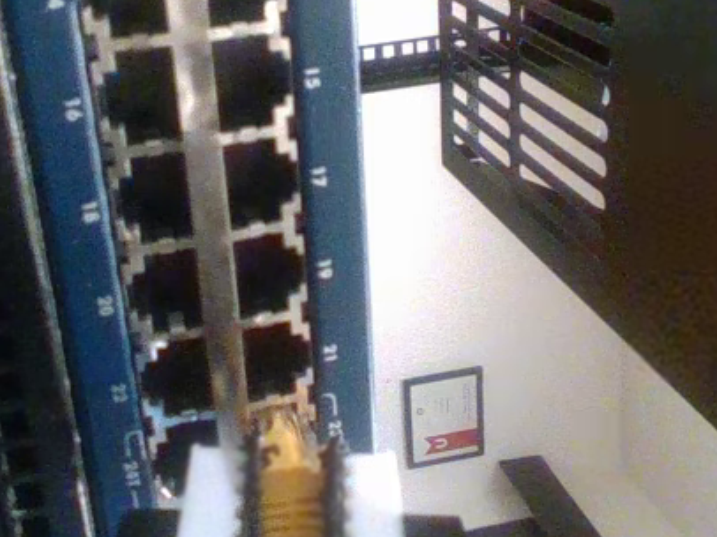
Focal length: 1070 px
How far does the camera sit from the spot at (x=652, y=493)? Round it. 4.0 m
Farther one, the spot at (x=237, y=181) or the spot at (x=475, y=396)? the spot at (x=475, y=396)
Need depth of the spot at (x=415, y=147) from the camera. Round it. 3.5 m
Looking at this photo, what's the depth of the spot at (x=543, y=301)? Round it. 3.9 m
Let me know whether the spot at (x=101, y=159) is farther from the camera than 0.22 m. no
